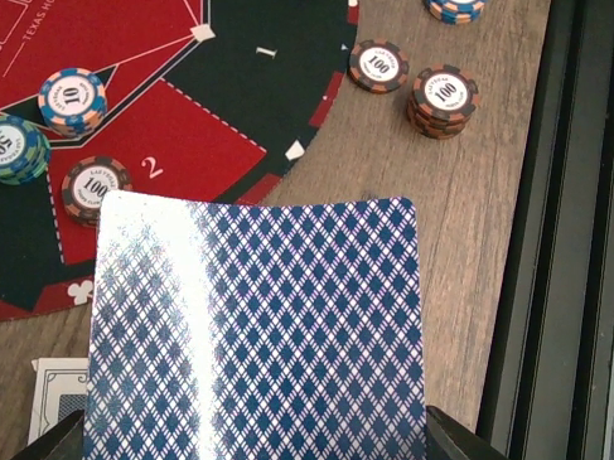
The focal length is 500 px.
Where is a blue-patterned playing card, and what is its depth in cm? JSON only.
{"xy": [249, 381], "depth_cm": 8.3}
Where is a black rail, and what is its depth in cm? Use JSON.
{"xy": [571, 266], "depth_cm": 28.7}
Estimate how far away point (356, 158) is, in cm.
30.8
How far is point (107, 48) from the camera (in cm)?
32.8
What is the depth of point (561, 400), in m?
0.27
